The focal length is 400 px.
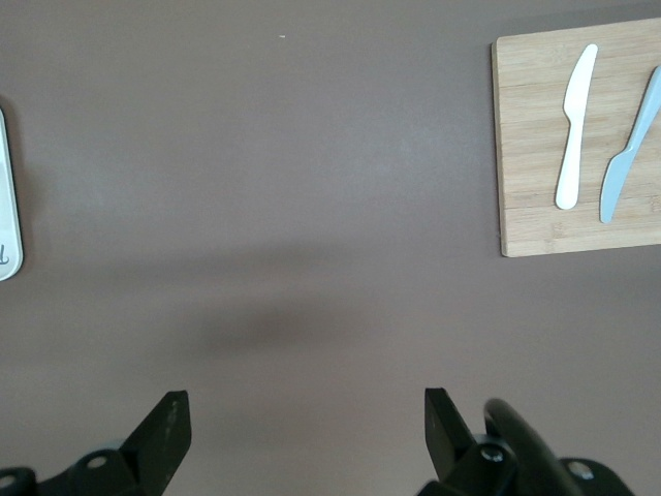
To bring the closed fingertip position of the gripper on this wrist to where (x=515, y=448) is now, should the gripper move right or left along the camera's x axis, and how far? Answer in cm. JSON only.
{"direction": "right", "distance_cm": 6.1}

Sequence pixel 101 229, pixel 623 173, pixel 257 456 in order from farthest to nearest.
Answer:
pixel 257 456 → pixel 101 229 → pixel 623 173

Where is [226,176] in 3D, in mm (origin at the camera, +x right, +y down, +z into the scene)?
(-122, -85, 460)

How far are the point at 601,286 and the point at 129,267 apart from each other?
1.833 ft

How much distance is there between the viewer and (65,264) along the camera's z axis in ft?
1.569

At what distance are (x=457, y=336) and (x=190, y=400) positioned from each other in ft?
1.104

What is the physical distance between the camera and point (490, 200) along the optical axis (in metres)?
0.455

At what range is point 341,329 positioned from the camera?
47.8 cm

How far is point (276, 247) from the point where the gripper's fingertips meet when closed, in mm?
316

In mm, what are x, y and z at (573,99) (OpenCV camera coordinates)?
(258, -161, 424)

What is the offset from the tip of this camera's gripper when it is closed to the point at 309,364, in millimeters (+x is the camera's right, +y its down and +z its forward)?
(-18, 79, 321)

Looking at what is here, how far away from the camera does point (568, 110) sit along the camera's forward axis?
42.6cm

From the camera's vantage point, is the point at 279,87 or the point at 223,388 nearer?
the point at 279,87

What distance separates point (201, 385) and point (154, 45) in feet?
1.317

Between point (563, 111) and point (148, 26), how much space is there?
0.465m

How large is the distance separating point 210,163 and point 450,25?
1.010ft

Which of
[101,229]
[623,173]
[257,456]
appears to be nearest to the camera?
[623,173]

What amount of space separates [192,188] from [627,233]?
49.5 centimetres

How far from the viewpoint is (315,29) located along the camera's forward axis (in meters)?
0.437

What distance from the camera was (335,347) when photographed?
481mm

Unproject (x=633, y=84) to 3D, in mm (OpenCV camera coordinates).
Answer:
(320, -176, 421)

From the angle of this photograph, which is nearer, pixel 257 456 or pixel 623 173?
pixel 623 173

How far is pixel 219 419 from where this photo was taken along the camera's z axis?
0.497 meters

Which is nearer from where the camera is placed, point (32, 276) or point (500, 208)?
point (500, 208)

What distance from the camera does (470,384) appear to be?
48.3 centimetres

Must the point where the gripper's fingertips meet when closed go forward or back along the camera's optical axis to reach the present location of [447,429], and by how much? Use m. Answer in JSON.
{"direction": "back", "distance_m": 0.046}

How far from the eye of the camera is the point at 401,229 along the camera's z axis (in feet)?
1.515
